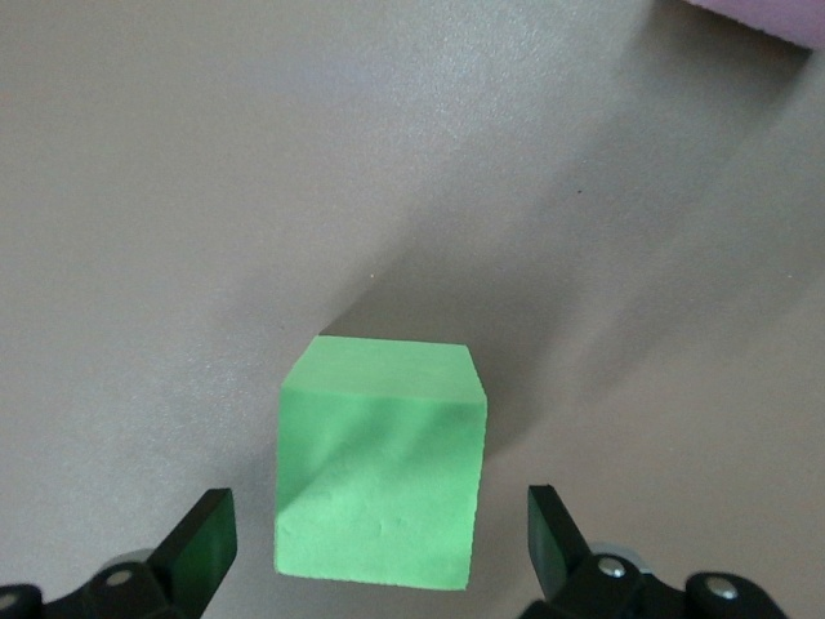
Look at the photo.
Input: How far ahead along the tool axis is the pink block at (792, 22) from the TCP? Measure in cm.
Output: Around 1.0 cm to go.
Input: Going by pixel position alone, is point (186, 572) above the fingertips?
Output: No.
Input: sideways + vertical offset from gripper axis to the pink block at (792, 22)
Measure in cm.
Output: It's 13.0 cm to the right and 15.1 cm up.
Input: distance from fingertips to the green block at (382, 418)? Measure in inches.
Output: My estimate: 1.9 in.
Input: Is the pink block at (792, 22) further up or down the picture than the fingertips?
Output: In the picture, the pink block at (792, 22) appears further up.
